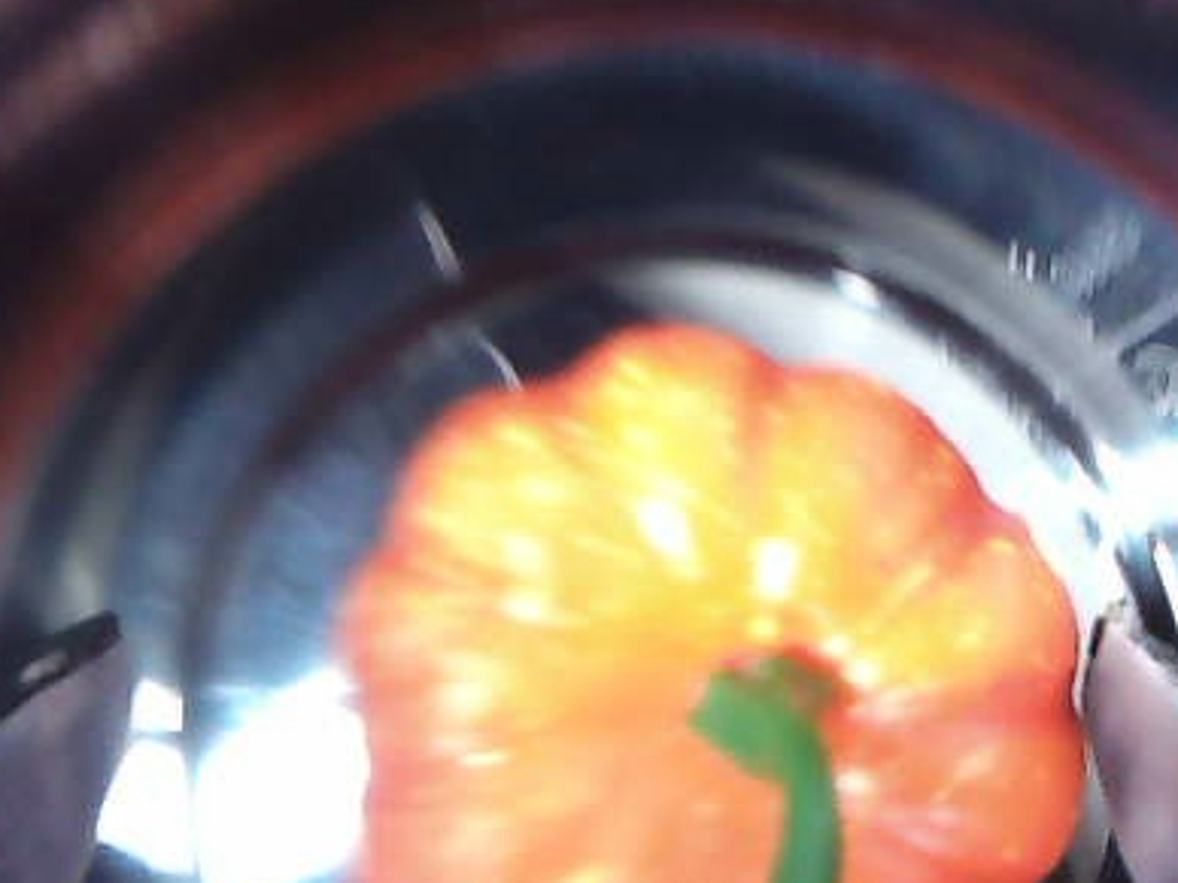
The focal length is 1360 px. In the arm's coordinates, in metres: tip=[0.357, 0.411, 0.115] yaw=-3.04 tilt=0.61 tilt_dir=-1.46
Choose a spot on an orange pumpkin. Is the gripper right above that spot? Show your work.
Orange pumpkin: at (681, 851)
Where the gripper would land: (612, 651)
Offset right in the image ≈ 0.005 m
Offset up in the image ≈ -0.017 m
Image right, in the arm's axes = (cos(yaw), sin(yaw)) = (cos(-3.04), sin(-3.04)) = (-0.995, -0.101)
Image up, in the arm's axes = (-sin(yaw), cos(yaw)) = (0.101, -0.995)
Move = offset right * image right + offset up * image up = 0.005 * (-0.995, -0.101) + (-0.017) * (0.101, -0.995) = (-0.007, 0.016) m
New position = tip + move = (0.357, 0.411) + (-0.007, 0.016) = (0.350, 0.427) m
Length of the move = sqrt((-0.007)^2 + 0.016^2) = 0.017 m
Lined up (within 0.02 m)? 0.017 < 0.02, so yes
